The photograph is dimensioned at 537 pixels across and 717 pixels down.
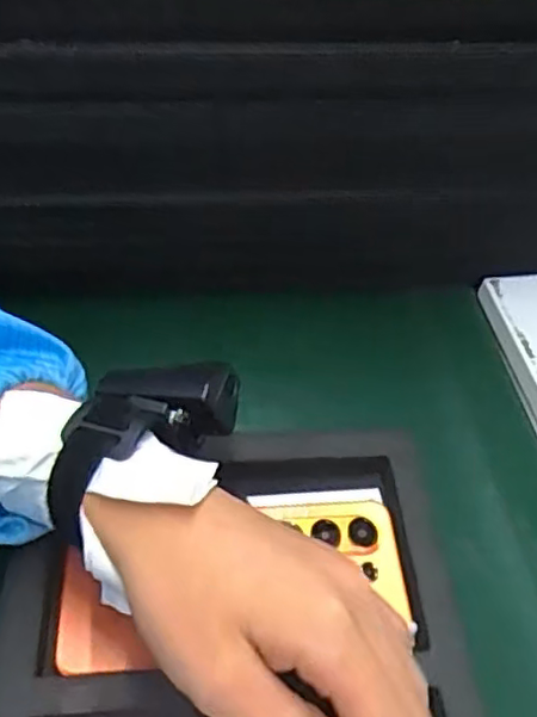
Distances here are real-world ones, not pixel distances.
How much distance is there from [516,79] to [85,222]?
0.278 metres

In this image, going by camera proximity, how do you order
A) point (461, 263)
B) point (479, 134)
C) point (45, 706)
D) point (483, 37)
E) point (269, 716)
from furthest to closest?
point (461, 263) → point (479, 134) → point (483, 37) → point (45, 706) → point (269, 716)

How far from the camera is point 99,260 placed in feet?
1.573

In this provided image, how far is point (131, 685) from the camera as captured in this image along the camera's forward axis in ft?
1.104

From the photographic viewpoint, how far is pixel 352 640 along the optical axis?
0.255 meters

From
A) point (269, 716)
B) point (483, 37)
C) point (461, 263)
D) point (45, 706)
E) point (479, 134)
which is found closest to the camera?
point (269, 716)

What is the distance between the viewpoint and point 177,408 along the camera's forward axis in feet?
1.132

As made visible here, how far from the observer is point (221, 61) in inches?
14.63

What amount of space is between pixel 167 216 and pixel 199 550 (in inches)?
9.51

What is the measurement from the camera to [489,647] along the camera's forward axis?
0.388 meters

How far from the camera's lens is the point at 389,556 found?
387 mm

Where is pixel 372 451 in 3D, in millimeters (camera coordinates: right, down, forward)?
(59, 50, 413)

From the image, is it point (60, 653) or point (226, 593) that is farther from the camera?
point (60, 653)

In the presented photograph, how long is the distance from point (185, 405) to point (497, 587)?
20.1cm

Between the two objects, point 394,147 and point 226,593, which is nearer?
point 226,593

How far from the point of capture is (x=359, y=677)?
0.250 metres

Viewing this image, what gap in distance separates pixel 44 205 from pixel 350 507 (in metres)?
0.257

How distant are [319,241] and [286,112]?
4.13 inches

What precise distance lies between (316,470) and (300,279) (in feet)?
0.523

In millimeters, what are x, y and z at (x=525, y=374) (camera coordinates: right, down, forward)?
(169, 7, 474)

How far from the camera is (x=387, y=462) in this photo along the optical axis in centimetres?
41.2

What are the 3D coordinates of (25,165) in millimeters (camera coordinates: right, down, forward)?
(-146, -118, 413)

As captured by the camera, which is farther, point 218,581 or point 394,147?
point 394,147
